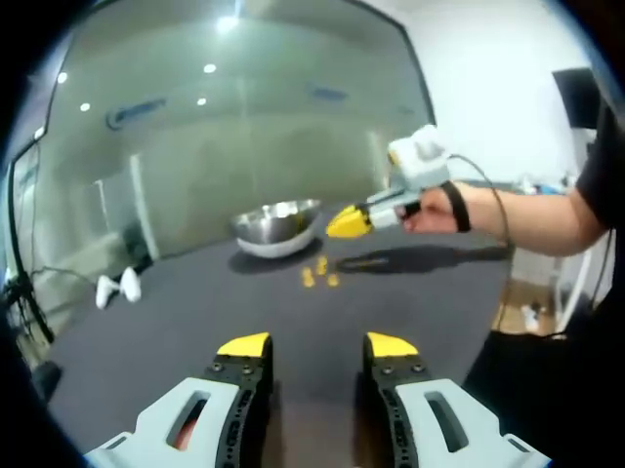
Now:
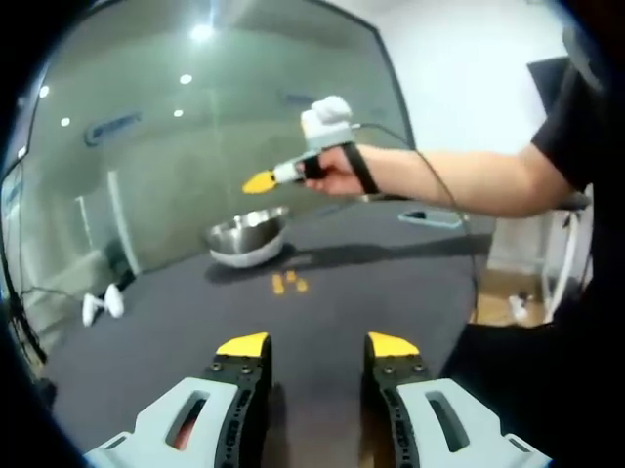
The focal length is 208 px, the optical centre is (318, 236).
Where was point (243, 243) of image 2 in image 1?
[272, 233]
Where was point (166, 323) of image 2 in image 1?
[186, 311]
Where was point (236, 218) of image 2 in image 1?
[265, 208]
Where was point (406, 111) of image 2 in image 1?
[433, 111]
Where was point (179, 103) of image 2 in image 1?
[204, 91]
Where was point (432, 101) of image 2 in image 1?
[458, 102]
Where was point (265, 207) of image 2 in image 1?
[294, 198]
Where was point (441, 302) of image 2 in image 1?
[470, 305]
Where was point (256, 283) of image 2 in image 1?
[284, 274]
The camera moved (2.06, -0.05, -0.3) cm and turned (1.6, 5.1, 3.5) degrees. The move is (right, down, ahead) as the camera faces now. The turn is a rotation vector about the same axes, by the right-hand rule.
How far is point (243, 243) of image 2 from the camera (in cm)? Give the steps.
Match in image 1: (272, 233)
Lens distortion: small
Corrected for the turn = (272, 233) rotated by (-1.6, -5.1, -3.5) degrees = (252, 242)
Shift in x = 252 - 243 = 9 px, too small to triangulate
Depth by eye: about 32.2 cm
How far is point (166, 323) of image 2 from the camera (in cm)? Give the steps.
Match in image 1: (186, 311)
Lens distortion: too large to triangulate
Depth by eye: about 23.0 cm
